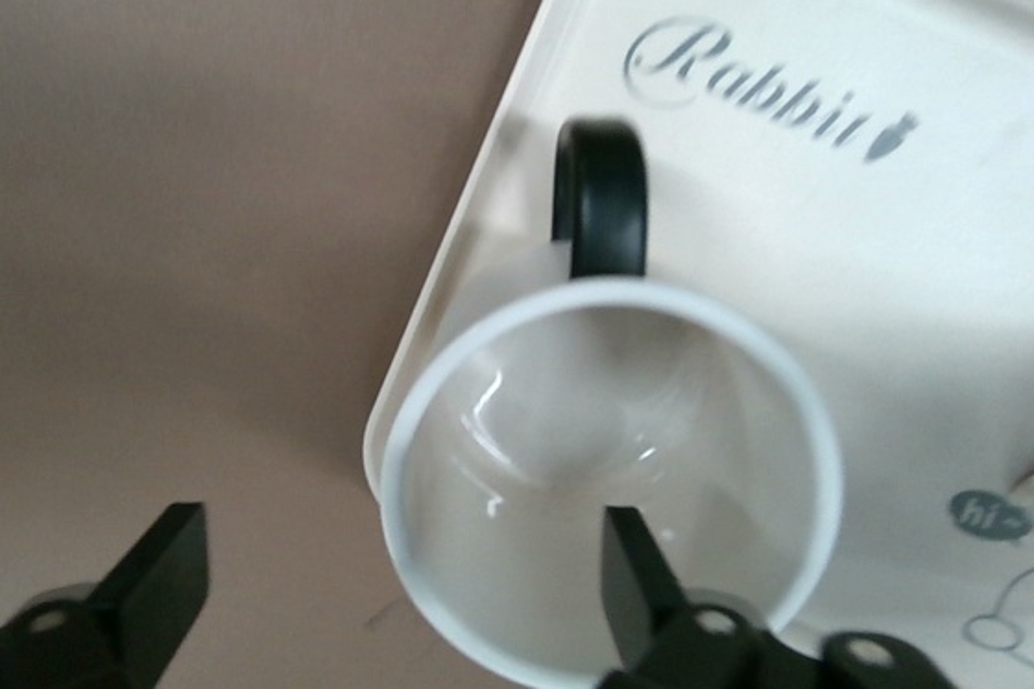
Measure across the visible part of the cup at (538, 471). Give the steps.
Real size ≈ 9.7 cm
Edges: (398, 571), (751, 321)
Size in the image = √((751 − 398)² + (571 − 321)²) = 433 px
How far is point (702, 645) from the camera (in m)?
0.102
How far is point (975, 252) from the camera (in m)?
0.216
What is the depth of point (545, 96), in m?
0.213
